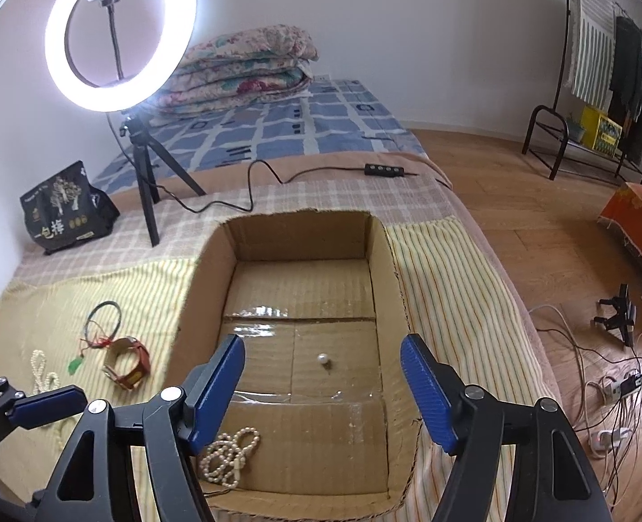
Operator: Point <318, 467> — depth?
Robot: It's roughly 16.6 cm from the lens.
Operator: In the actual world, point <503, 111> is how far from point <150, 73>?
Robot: Somewhere around 194.0 cm.
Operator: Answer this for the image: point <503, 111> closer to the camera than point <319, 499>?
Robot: No.
